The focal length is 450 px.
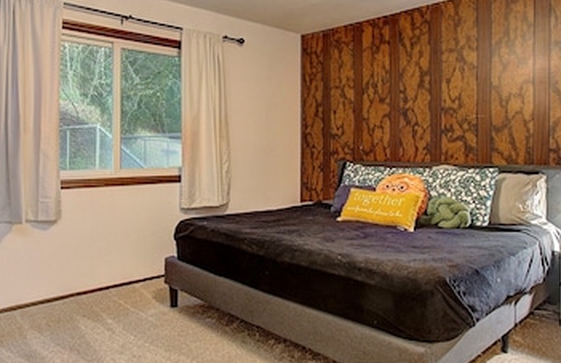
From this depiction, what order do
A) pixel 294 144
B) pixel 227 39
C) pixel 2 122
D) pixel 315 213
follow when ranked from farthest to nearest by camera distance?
pixel 294 144, pixel 227 39, pixel 315 213, pixel 2 122

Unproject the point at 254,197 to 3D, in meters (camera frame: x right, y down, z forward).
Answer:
(-0.29, 0.16, 4.78)

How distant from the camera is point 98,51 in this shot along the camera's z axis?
3.53 meters

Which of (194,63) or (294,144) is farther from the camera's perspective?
(294,144)

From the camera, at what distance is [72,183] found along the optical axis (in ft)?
11.2

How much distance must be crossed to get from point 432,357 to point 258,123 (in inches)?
128

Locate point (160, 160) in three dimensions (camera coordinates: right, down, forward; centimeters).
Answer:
(-111, -20, 403)

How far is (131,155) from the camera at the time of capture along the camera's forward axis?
383 centimetres

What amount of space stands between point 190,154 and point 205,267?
4.57 ft

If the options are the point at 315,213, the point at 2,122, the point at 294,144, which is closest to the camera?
the point at 2,122

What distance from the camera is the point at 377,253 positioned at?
2339 millimetres

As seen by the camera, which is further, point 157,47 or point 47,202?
point 157,47

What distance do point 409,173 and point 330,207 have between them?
30.4 inches

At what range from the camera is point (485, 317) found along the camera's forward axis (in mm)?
2258

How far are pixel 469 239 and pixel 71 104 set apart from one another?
3017mm

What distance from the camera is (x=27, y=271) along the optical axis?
320cm

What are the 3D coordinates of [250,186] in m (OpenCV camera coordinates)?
(-0.33, 0.04, 4.72)

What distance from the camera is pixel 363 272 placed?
6.96ft

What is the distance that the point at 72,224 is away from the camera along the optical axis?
11.2 feet

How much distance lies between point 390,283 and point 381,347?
0.91 feet

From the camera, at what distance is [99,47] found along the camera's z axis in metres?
3.53

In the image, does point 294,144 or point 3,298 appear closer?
point 3,298

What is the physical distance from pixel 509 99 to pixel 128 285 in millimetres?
3467
